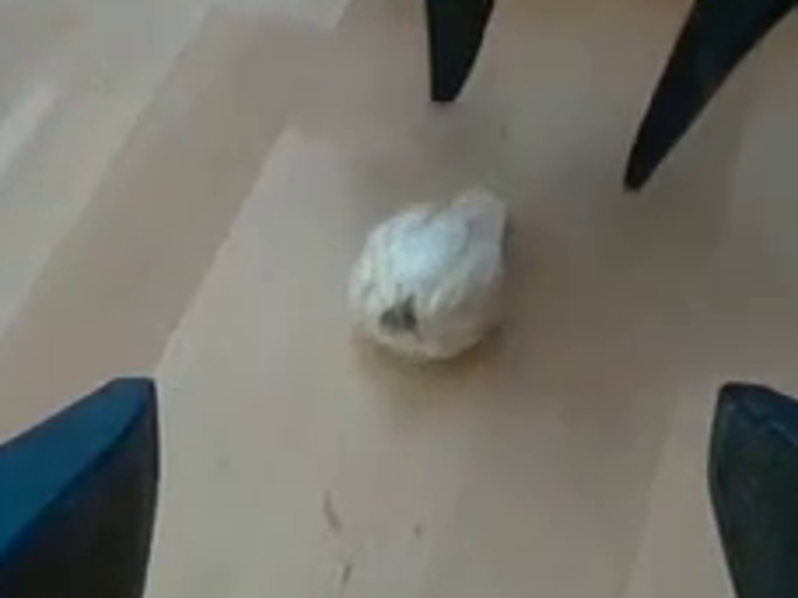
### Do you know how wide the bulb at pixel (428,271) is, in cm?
approx. 4.1 cm

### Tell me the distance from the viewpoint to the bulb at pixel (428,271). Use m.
approx. 0.295 m

